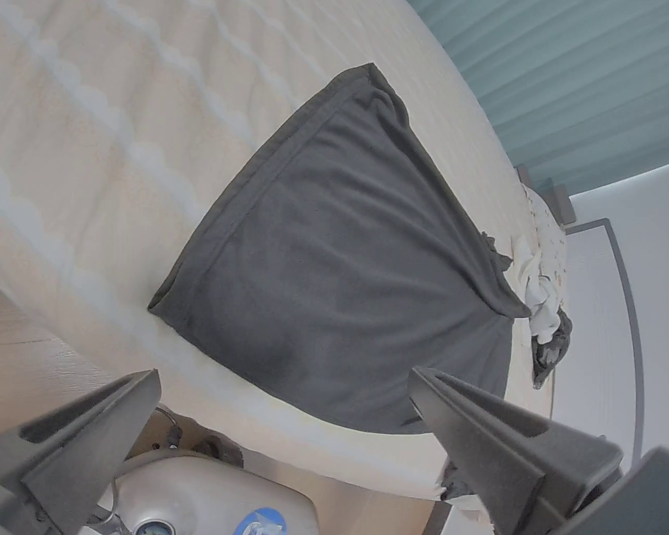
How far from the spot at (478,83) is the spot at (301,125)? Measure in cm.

163.2 centimetres.

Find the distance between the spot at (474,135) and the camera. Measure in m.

0.744 metres.

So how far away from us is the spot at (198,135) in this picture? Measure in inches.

5.9 inches.

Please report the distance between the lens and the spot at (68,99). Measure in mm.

88 millimetres.

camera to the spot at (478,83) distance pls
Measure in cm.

127.0 centimetres.

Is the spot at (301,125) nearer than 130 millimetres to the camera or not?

No.

